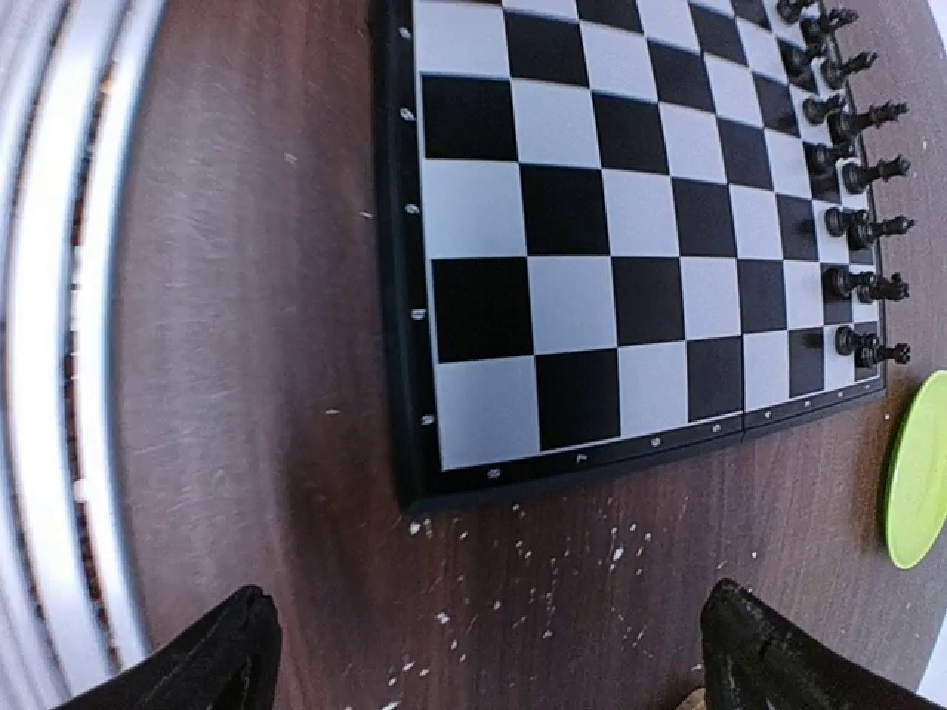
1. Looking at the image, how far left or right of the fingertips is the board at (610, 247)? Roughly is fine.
Right: 4 cm
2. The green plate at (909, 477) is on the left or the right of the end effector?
Right
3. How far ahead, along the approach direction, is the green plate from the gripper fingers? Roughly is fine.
15 cm
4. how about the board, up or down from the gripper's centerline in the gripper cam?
Up
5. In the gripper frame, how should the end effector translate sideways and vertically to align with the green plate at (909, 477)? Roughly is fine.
Right: 31 cm, down: 11 cm
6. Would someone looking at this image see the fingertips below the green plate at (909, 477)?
Yes
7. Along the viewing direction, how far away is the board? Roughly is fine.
17 cm
